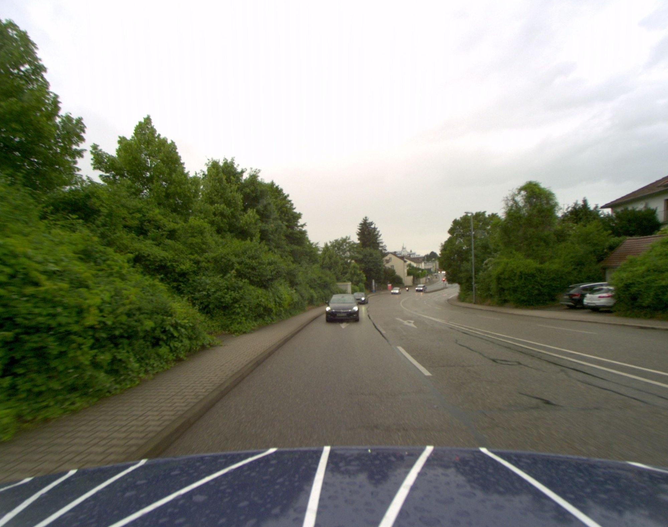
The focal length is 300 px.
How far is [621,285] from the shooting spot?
1438 cm

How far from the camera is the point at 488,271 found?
33.2 metres

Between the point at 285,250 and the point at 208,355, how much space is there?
80.5 feet

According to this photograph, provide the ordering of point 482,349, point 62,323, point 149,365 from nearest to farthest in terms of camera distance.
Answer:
1. point 62,323
2. point 149,365
3. point 482,349

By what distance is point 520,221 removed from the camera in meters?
27.3

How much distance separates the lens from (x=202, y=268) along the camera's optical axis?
41.1 ft

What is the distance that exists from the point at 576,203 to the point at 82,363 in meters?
42.4

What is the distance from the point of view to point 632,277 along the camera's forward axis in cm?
1426

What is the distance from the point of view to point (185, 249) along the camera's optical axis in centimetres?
1310

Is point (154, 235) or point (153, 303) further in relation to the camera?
point (154, 235)

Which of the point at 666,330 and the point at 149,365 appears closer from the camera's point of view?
the point at 149,365

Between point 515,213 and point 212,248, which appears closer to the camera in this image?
point 212,248

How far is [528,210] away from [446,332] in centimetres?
1992

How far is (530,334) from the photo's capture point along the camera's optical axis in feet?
38.4

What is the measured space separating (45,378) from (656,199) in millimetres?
39419

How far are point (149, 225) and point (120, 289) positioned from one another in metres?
9.35

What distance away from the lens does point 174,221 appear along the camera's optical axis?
14390 millimetres

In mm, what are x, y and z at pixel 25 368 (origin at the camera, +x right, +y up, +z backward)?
(-3665, -1248, -3413)

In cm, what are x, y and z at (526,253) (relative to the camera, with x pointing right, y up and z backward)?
(1654, 74, -2677)

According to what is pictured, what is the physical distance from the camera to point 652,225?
2507cm

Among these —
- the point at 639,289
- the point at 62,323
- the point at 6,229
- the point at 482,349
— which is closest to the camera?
the point at 62,323

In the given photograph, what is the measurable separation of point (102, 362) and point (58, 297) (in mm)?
1141

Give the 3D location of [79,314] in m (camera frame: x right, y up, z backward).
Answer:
(-3.32, -0.67, -3.84)
